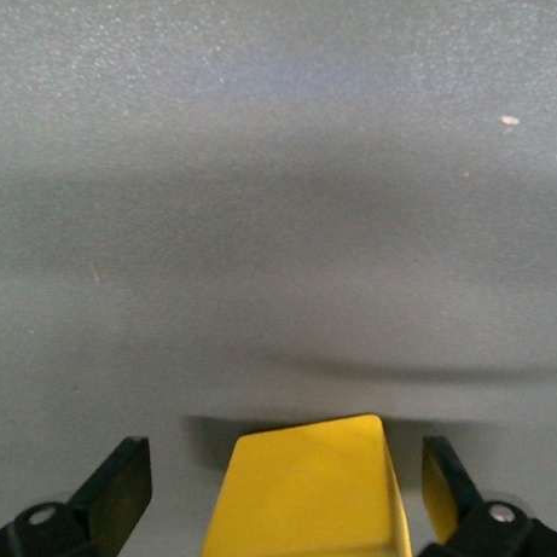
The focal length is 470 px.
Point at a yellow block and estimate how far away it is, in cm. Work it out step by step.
Position in the image: (309, 492)
Edges: (219, 495), (400, 495)
Apparent size = 400 - 219 = 181 px
Real size ~ 5.1 cm
Distance from the camera = focal length * real size / apparent size = 470 * 5.1 / 181 = 13.2 cm
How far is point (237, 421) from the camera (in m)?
0.158
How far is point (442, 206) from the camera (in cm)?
13.1
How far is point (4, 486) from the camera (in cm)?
17.4
